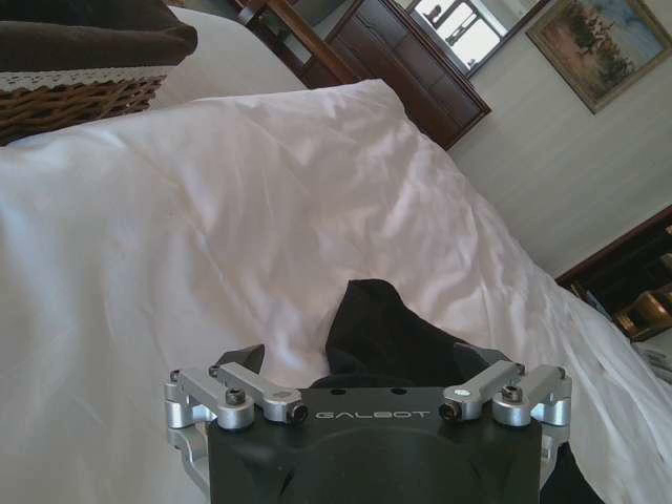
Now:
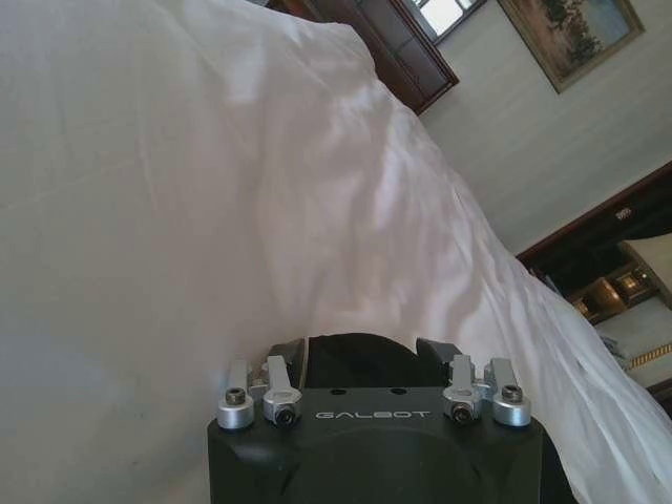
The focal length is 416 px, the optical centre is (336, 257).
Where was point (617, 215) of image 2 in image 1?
[668, 230]
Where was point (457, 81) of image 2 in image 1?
[489, 110]
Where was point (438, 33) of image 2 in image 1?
[470, 67]
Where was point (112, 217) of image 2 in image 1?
[259, 225]
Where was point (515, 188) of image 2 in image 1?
[556, 207]
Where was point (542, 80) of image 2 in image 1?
[576, 102]
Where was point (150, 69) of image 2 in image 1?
[263, 163]
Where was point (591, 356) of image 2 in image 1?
[612, 357]
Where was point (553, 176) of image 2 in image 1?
[595, 194]
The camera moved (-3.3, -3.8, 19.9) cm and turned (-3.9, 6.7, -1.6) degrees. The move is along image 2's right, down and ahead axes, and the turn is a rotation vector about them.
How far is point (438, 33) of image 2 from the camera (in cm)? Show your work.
Match in image 1: (470, 67)
Lens distortion: small
Without the rotation = (470, 67) rotated by (3.9, -6.7, 1.6) degrees = (427, 41)
Shift in x = 427 - 438 = -11 px
Pixels from centre = 427 - 336 = 91 px
Depth = (focal length * move right - pixels from centre * move ahead) / shift = (416 * (-3.3) - 91 * 19.9) / (-11) = (-1372.8 - 1810.9) / (-11) = -3183.7 / (-11) = 289.4 cm
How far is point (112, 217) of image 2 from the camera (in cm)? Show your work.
Match in image 1: (259, 225)
Lens distortion: small
Without the rotation = (259, 225) rotated by (3.9, -6.7, 1.6) degrees = (208, 192)
Shift in x = 208 - 112 = 96 px
Pixels from centre = 208 - 336 = -128 px
Depth = (focal length * move right - pixels from centre * move ahead) / shift = (416 * (-3.3) - (-128) * 19.9) / 96 = (-1372.8 - (-2547.2)) / 96 = 1174.4 / 96 = 12.2 cm
